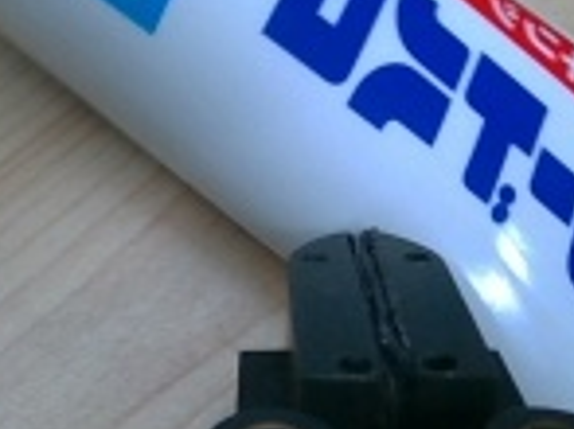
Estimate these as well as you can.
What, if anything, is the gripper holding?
The gripper's jaws look closed together with nothing visibly held between them.

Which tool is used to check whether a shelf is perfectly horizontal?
A spirit level

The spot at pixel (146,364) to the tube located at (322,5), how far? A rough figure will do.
The distance is about 5 cm.

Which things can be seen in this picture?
A white tube-like item with blue and red printing, a black gripper and a light wood-grain surface are in view.

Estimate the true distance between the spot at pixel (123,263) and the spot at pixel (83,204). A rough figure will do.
I'd say 1 cm.

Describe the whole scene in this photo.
A glossy white tube-like item with bold blue lettering and a red strip lies diagonally on a pale wood-grain surface. A black two-part gripper reaches in from the bottom edge, in front of the white item.

